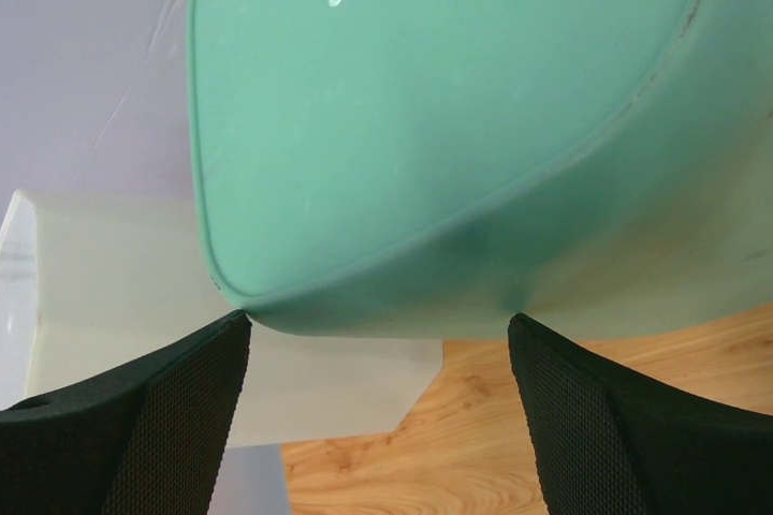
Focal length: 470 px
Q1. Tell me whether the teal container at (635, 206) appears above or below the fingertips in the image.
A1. above

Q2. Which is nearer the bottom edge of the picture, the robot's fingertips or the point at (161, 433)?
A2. the point at (161, 433)

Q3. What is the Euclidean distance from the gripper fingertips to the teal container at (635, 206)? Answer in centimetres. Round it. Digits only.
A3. 8

